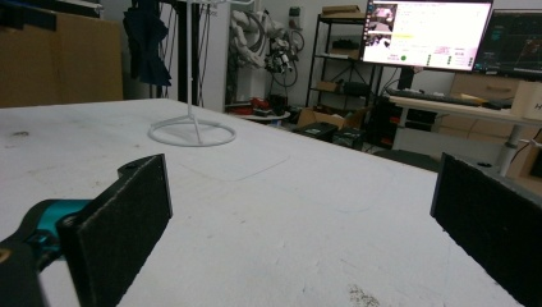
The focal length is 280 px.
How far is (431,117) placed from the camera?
2.302 meters

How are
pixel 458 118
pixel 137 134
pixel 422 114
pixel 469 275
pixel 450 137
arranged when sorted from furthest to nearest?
pixel 422 114, pixel 458 118, pixel 450 137, pixel 137 134, pixel 469 275

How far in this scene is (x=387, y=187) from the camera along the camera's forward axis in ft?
1.080

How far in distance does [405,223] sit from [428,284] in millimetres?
77

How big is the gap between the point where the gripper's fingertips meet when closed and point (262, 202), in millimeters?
162

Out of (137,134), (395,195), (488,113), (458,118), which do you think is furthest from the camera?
(458,118)

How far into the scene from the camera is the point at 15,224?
8.00 inches

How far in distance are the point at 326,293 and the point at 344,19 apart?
301.4cm

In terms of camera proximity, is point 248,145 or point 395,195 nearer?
point 395,195

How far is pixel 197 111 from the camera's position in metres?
0.614

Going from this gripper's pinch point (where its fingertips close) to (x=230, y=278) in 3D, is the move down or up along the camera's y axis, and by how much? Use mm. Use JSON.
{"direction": "down", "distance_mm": 71}

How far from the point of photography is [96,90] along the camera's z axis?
1.689m

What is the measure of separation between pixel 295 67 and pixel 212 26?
1.431m

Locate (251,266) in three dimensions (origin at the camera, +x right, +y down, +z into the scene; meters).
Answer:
(-0.013, 0.076, 0.188)

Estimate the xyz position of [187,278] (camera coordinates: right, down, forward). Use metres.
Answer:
(-0.052, 0.077, 0.172)

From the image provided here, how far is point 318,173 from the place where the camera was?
13.81 inches

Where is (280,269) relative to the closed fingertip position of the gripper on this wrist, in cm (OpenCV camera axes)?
(-0.2, 7.0, 7.5)

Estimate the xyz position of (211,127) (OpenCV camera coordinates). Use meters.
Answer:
(-0.107, -0.048, 0.505)

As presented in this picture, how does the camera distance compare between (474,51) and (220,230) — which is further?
(474,51)

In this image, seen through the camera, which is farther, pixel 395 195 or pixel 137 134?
pixel 137 134

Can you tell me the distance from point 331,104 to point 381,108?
29.70 inches

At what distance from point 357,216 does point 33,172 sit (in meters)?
0.325

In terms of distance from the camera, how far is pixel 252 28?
9.018ft

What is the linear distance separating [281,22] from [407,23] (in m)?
2.090

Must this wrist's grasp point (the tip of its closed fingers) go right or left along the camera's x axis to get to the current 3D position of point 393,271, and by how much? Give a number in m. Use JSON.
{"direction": "right", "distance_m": 0.078}

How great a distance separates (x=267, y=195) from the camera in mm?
283

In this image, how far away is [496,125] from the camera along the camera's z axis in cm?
200.3
